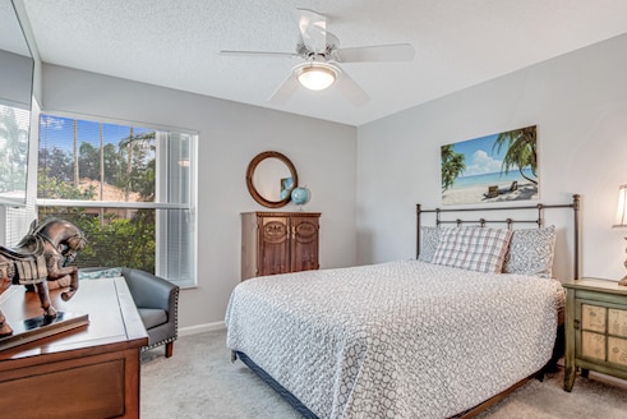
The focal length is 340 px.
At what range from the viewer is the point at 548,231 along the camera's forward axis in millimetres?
2811

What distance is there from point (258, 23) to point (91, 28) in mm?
1257

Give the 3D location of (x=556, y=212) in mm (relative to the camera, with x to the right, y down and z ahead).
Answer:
(2166, 33, 2949)

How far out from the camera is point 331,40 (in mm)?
2385

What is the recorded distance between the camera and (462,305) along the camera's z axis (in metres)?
1.94

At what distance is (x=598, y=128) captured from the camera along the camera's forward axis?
8.94 ft

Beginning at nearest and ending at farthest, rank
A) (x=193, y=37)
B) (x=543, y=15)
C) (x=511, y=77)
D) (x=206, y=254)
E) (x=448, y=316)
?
(x=448, y=316), (x=543, y=15), (x=193, y=37), (x=511, y=77), (x=206, y=254)

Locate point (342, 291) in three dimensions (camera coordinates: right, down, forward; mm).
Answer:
(200, 546, 2225)

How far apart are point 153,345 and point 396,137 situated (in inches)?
143

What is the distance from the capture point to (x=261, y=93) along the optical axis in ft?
13.0

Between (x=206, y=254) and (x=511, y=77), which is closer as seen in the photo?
(x=511, y=77)

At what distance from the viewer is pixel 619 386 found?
7.88 feet

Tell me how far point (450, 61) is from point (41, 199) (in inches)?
154

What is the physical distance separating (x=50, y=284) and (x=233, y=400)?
1.37 meters

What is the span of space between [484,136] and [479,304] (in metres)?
2.15

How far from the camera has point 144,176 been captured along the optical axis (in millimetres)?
3819

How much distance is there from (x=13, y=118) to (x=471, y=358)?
8.53ft

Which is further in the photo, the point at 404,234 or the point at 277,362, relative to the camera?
the point at 404,234

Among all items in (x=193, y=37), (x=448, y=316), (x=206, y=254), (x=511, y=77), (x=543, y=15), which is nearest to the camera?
(x=448, y=316)

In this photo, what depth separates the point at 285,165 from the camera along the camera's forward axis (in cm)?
453

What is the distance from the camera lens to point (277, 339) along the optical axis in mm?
2160

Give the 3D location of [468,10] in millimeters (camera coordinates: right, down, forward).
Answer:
(1047, -1327, 2342)
